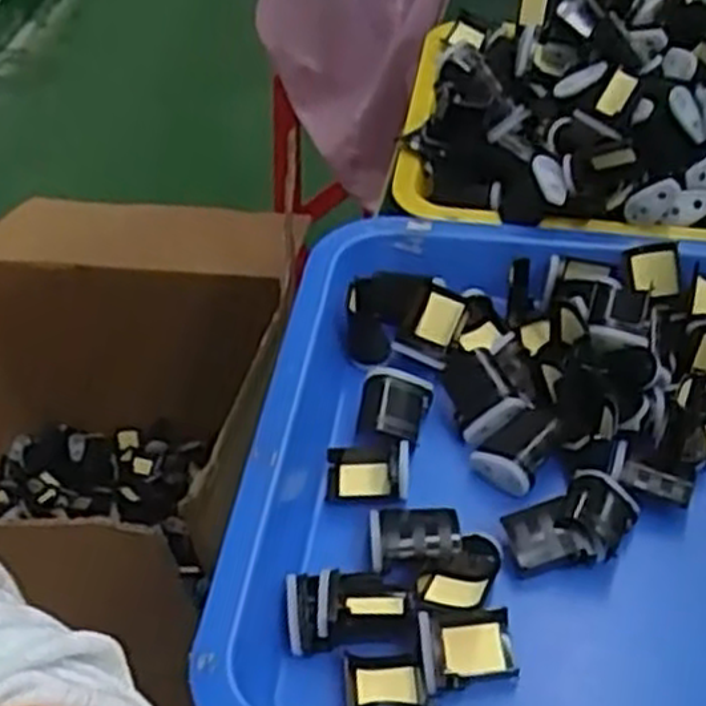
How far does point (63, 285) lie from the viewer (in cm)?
122.2

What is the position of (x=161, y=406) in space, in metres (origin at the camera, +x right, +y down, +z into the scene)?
(-0.255, 0.079, 1.335)

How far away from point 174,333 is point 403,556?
878 millimetres

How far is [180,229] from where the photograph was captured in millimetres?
1258

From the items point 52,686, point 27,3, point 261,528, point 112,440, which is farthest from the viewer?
point 27,3

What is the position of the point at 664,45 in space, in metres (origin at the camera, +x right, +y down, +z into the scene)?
(0.198, -0.192, 0.608)

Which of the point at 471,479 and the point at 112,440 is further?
the point at 112,440

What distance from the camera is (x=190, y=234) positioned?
49.07 inches

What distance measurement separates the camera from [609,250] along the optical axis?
1.797ft

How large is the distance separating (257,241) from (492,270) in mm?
700

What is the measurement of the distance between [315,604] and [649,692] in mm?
153

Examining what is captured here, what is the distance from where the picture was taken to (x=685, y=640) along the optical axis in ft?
1.327

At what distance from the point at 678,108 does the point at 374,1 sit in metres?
0.691

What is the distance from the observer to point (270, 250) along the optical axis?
119.9cm

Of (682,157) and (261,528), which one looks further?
(682,157)

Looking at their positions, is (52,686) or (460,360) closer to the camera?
(52,686)

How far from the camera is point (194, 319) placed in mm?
1239

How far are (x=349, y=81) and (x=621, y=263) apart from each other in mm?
782

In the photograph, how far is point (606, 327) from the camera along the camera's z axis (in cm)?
49.2

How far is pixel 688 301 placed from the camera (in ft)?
1.728

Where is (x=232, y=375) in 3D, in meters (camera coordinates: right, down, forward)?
(-0.154, 0.036, 1.285)

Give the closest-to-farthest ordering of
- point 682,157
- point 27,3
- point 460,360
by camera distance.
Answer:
point 460,360
point 682,157
point 27,3

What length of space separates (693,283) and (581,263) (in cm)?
6.5
